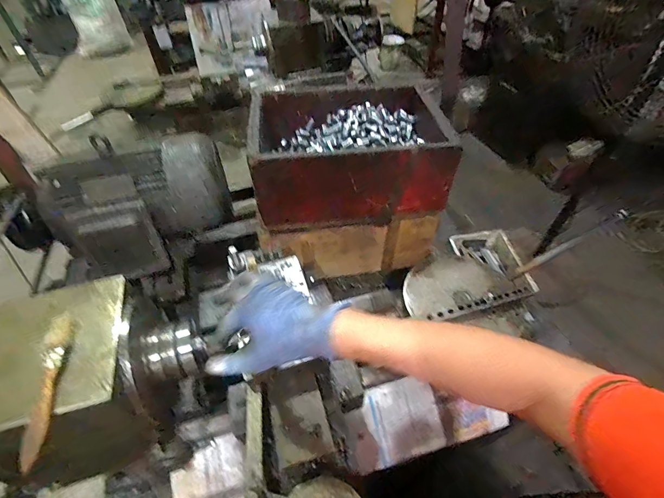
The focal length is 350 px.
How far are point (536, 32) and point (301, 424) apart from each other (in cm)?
228.9

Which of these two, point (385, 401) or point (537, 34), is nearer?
point (385, 401)

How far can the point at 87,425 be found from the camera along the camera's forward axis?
1.717 feet

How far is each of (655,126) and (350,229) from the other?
5.152ft

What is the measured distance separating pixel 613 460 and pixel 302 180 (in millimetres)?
498

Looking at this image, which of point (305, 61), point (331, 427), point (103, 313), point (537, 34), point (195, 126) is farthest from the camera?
point (537, 34)

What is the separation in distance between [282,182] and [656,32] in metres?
1.32

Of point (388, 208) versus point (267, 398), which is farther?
point (388, 208)

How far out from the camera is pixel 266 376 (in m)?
0.47

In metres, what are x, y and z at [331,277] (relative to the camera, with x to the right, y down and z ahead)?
(-0.001, 0.063, 0.770)

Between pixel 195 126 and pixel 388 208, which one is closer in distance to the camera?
pixel 388 208

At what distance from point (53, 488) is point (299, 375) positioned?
15.23 inches

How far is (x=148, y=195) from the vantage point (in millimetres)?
622

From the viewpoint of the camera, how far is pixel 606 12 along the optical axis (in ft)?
4.56

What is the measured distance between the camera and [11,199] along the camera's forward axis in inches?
24.21

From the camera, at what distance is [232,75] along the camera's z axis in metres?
1.07

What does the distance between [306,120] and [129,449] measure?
0.67 m

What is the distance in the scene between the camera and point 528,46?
186.7 cm

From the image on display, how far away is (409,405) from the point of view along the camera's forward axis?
58.7 centimetres

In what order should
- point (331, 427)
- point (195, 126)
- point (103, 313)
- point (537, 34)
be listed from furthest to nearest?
point (537, 34), point (195, 126), point (331, 427), point (103, 313)

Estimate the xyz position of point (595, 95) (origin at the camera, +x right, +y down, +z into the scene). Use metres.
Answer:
(1.211, -0.706, 1.606)

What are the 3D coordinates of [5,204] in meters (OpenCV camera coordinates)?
(-0.570, -0.077, 0.612)

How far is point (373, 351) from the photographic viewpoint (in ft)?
1.10
